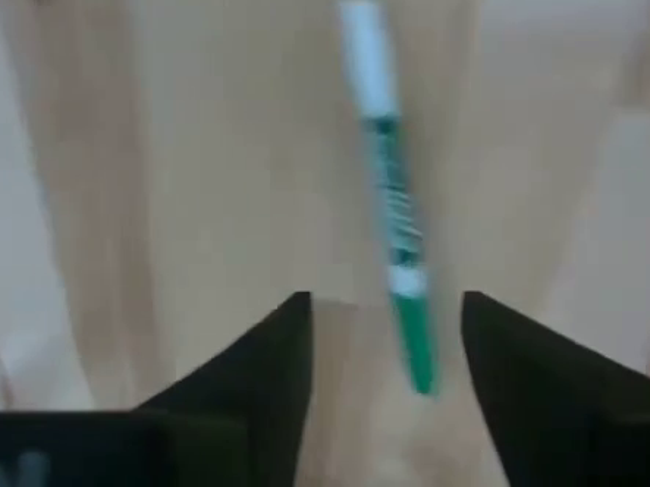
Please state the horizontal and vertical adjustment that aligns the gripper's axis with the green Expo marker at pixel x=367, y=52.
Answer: left by 0.1 in / up by 2.1 in
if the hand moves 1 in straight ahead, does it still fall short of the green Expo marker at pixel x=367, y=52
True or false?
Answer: true
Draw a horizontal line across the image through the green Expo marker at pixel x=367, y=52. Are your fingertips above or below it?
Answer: below
